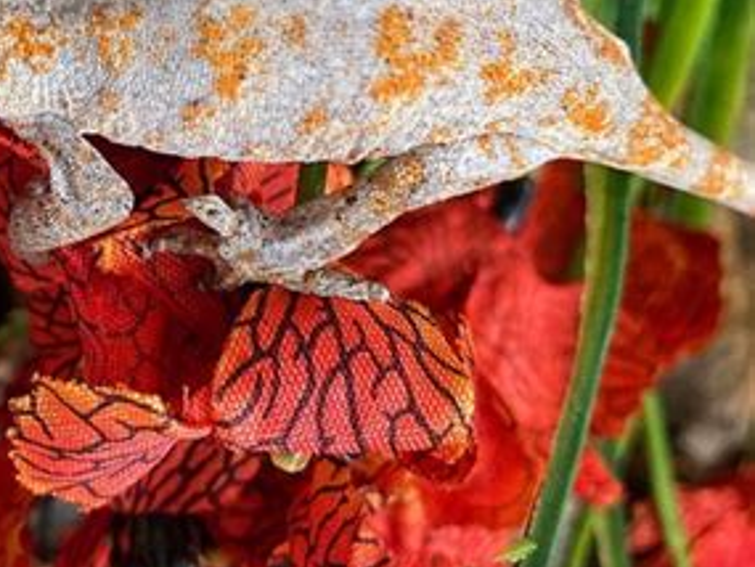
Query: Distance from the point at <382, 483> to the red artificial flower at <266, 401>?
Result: 3.5 centimeters.
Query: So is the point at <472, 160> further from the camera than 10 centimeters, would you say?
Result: Yep.
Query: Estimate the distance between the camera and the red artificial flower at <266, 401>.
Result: 22.3 centimeters.
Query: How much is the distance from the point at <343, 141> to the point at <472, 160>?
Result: 2.1 centimeters.
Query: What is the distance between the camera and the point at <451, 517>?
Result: 25.8 centimeters.
